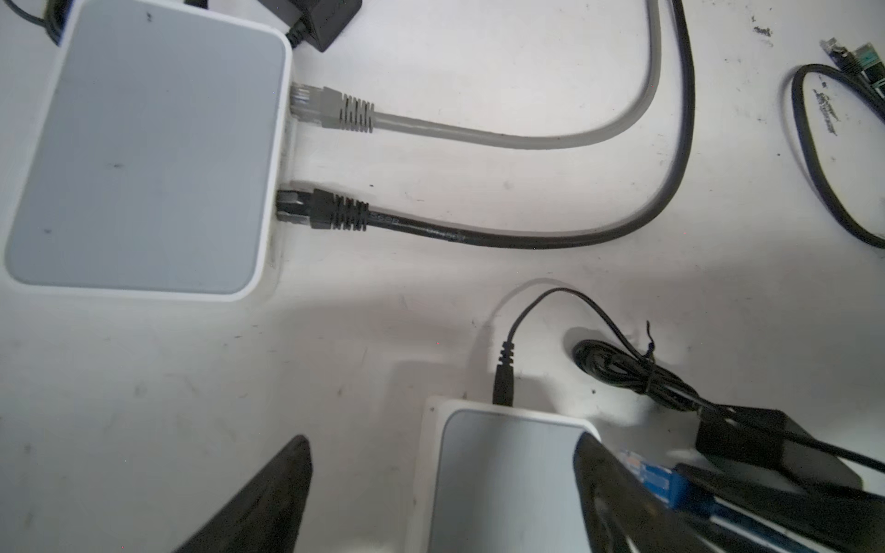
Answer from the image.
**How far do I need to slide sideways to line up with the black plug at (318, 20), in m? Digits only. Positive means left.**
+0.054

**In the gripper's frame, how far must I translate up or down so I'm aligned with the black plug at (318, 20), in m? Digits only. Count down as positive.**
-0.120

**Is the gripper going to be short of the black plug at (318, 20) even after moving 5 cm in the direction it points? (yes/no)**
yes

